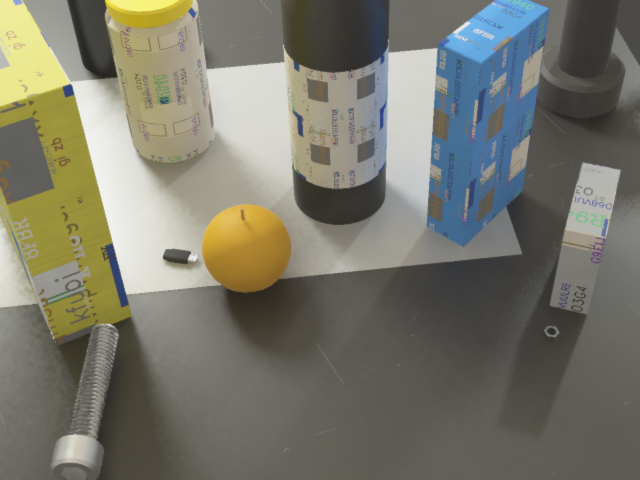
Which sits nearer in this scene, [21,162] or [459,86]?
[21,162]

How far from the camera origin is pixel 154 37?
0.77 meters

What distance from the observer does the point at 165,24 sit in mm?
771

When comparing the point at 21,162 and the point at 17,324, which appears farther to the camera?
the point at 17,324

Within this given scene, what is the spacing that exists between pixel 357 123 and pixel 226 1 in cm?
36.6

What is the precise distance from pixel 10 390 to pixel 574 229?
1.331 ft

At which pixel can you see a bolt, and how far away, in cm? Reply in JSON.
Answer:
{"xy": [87, 411], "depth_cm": 66.3}

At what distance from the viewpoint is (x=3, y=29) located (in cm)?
63.9

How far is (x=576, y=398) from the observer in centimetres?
68.7

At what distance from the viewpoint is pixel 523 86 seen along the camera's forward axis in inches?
28.82

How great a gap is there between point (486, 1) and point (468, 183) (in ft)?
1.17

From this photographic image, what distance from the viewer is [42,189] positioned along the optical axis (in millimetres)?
636

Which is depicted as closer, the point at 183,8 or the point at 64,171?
the point at 64,171

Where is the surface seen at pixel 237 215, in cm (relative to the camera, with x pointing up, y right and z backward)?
(1.8, -6.0, -73.4)

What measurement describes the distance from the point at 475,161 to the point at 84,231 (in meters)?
0.28

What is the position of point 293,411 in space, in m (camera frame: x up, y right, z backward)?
(-0.117, -0.018, -0.688)

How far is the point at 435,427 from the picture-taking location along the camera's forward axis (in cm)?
67.5

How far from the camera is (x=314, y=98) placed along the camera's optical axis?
28.49 inches
